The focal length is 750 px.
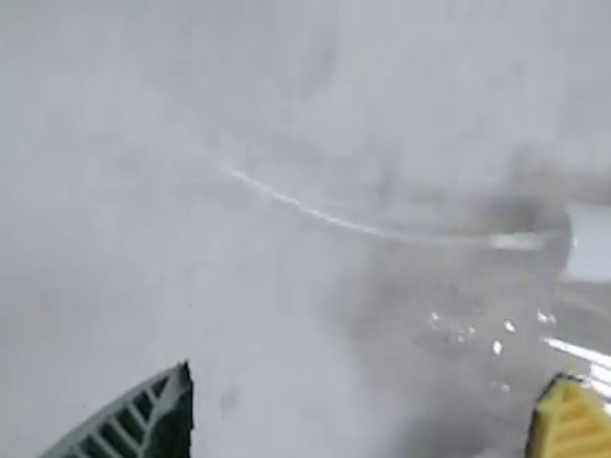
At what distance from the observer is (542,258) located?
221mm

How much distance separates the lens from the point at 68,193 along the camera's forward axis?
207 millimetres

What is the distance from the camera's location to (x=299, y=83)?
20.6 cm

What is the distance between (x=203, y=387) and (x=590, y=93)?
5.37 inches

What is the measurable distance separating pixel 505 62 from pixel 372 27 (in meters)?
0.037

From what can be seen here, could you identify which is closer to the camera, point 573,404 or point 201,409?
point 573,404

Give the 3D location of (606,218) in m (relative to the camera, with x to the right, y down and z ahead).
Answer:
(0.085, -0.003, 0.220)

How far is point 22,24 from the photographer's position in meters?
0.198

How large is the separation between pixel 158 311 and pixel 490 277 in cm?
9.7

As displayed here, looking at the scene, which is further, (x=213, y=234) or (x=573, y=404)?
(x=213, y=234)

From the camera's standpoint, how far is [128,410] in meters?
0.111

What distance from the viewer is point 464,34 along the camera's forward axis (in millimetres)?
207

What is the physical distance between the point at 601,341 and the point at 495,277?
0.038 meters

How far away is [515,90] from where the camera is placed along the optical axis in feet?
0.693

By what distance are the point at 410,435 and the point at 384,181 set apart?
0.078 m

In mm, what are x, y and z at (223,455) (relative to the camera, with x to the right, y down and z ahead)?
(-25, 70, 226)

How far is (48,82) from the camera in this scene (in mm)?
201

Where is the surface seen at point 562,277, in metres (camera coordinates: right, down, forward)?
(0.074, 0.014, 0.222)

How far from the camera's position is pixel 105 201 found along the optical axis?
0.208m

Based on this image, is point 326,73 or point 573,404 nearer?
point 573,404
